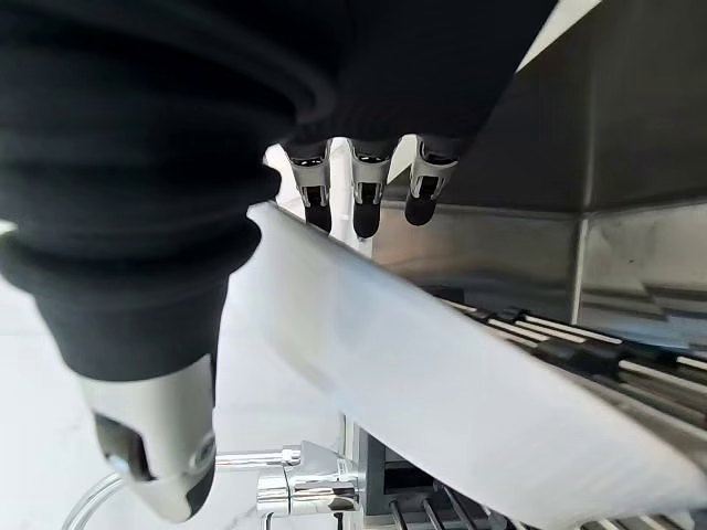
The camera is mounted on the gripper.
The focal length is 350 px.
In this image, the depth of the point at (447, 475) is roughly 11.8 cm.
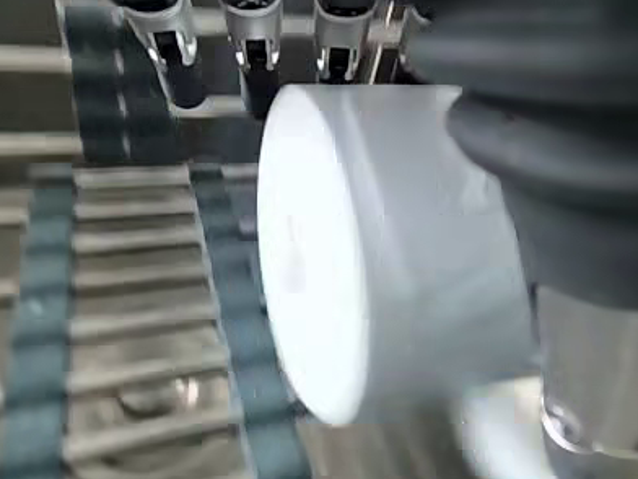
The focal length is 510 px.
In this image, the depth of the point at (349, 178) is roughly 11.2 cm.
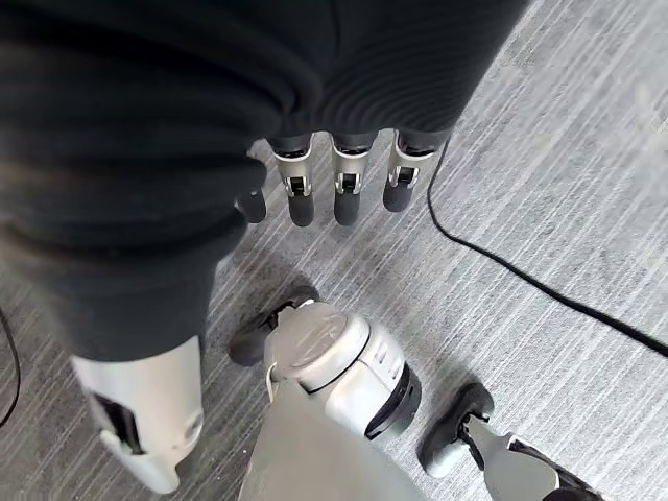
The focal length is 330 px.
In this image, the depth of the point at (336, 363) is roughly 22.6 cm.
